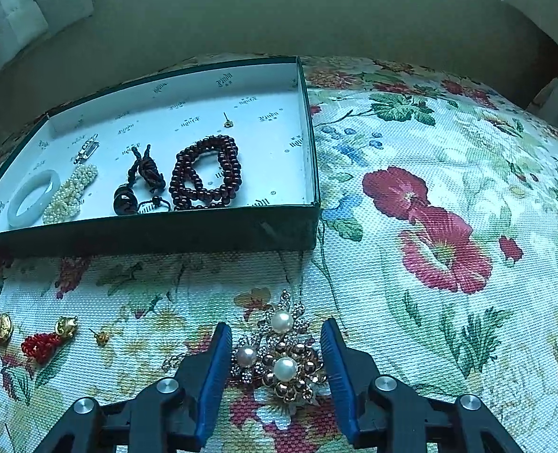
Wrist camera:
Input: farther from camera: pixel (237, 112) or pixel (308, 222)? Return JSON.
Output: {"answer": "pixel (237, 112)"}
Input: Length of the straight line joining pixel (150, 375) and pixel (308, 222) in centimetres? No need to be exact. Return JSON.
Output: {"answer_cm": 10}
Input: how far pixel (237, 112) from pixel (444, 318)
Report lengths in centimetres. No need to be exact. Return JSON.
Output: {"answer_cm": 23}
Input: Is pixel (444, 318) more distant from the camera than 30 cm? Return JSON.
Output: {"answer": false}
Input: Is pixel (210, 192) nearer to the camera than pixel (313, 213), or the other way round? Return JSON.
Output: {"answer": "pixel (313, 213)"}
